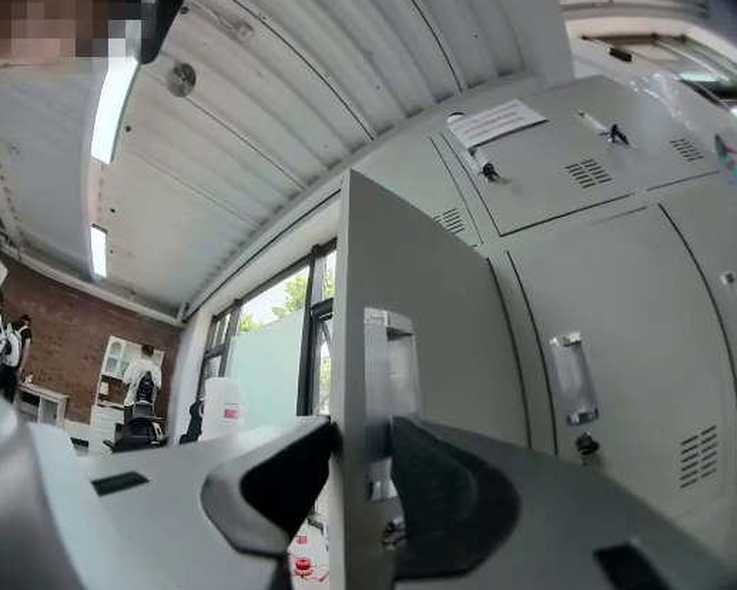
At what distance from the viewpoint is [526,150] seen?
1.142 ft

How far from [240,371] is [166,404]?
230.3 centimetres

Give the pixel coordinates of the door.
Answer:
[418, 291]

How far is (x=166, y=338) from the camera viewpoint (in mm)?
2964

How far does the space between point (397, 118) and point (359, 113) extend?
10.49 inches

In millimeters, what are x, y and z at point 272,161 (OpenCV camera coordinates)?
(-765, -1108, 1540)

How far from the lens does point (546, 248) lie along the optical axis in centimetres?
27.1

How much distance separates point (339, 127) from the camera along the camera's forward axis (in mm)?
1375

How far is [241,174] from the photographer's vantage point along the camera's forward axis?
157.9 cm

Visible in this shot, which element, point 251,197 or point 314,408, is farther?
point 251,197

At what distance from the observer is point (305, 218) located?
1.79 m

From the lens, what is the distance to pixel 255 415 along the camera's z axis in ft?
5.52

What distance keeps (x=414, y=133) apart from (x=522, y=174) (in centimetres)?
124.4

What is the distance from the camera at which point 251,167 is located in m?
1.54

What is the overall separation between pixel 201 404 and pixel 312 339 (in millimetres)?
1230

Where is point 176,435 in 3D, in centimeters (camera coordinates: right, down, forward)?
(-277.3, 197.6, 204.7)

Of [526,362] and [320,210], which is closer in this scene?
[526,362]

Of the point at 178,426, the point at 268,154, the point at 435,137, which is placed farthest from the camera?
the point at 178,426
